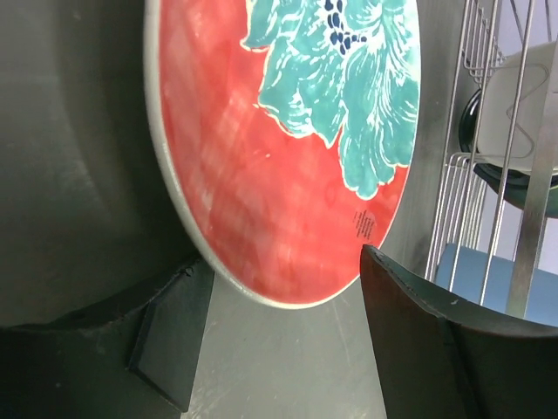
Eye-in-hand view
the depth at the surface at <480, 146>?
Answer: ~12.8 inches.
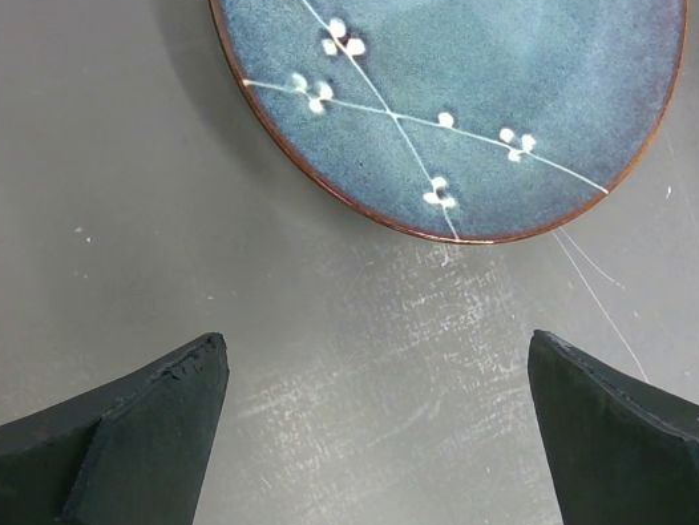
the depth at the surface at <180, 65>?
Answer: ~8.7 inches.
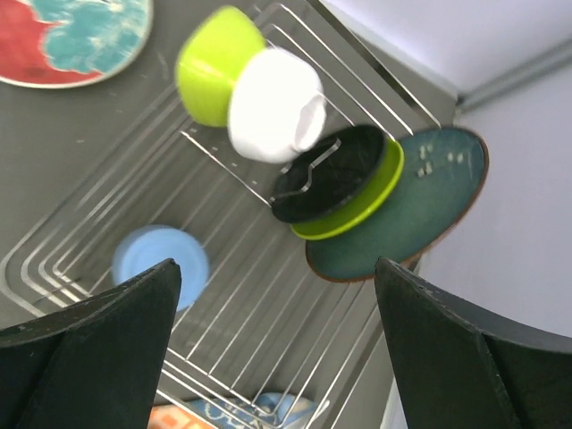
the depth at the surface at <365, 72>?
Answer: ~20.9 inches.
